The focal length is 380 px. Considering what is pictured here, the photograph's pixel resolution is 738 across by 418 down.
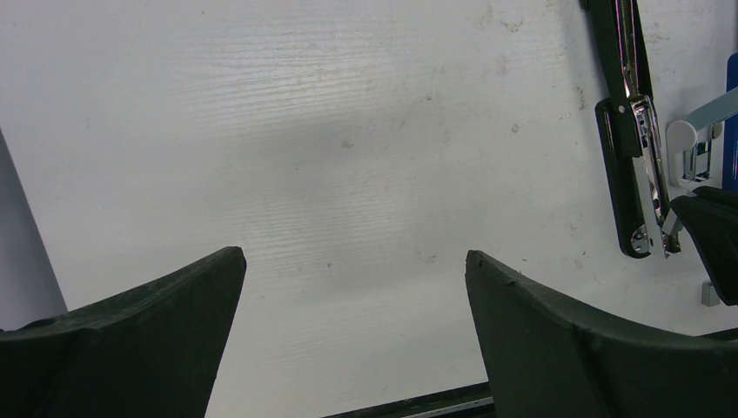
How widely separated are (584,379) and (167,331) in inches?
3.64

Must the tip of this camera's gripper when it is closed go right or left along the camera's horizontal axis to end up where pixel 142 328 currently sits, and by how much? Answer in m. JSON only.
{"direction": "left", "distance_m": 0.045}

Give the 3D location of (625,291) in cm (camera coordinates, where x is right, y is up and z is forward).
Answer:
(25.2, -7.6, 36.3)

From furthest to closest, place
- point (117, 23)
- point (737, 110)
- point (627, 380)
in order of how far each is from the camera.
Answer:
point (737, 110) > point (117, 23) > point (627, 380)

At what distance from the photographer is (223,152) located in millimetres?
274

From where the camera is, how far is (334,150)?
28.6 cm

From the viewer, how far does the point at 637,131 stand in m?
0.291

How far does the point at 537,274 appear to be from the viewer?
34.3 centimetres

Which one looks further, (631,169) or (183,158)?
(631,169)

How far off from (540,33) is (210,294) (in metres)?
0.299

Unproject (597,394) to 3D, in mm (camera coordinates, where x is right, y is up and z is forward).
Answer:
(40, -31, 64)

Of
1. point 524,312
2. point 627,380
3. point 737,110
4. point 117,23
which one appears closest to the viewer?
point 627,380

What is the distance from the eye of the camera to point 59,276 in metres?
0.278

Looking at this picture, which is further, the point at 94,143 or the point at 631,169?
the point at 631,169

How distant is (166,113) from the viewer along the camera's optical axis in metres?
0.261

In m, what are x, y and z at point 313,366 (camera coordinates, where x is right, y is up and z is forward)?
(-0.047, -0.134, 0.331)

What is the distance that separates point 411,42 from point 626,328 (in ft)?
0.822

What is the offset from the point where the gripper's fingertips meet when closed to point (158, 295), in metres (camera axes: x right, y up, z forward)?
(-0.046, -0.003, -0.057)

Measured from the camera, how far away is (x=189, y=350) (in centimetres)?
10.4

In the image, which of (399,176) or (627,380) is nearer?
(627,380)

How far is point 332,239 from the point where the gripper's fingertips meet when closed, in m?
0.156

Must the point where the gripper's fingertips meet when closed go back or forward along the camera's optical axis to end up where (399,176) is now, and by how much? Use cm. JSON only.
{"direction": "forward", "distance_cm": 15.0}

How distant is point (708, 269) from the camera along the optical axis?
27.1 cm

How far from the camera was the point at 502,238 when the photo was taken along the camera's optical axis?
328mm

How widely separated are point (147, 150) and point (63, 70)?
7.0 centimetres

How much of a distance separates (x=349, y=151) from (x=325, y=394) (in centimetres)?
21.8

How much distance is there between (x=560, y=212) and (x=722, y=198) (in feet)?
0.347
